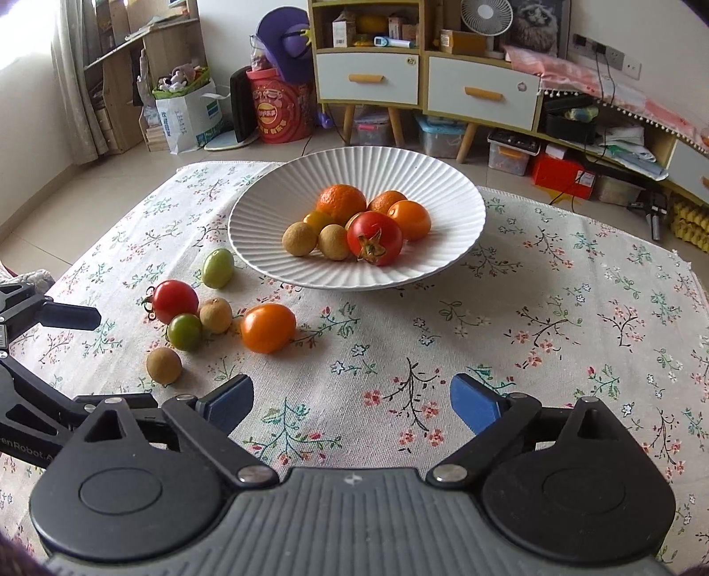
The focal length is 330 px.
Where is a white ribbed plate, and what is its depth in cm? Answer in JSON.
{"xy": [275, 248], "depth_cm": 24.4}
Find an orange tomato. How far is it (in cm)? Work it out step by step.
Position in the image: (268, 328)
Endpoints: (239, 332), (296, 324)
Span in the image = sqrt((296 - 239)^2 + (332 - 324)^2) = 58 px
Real span ≈ 3.8 cm
Distance from the camera = focal length * real span / span in the image = 330 * 3.8 / 58 = 21.6 cm
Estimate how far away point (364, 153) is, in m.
0.323
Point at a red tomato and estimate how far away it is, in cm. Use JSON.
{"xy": [375, 237], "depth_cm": 20.7}
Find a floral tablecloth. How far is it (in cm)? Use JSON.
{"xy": [554, 310], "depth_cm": 22.6}
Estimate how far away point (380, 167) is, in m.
0.317
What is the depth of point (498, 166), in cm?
102.7
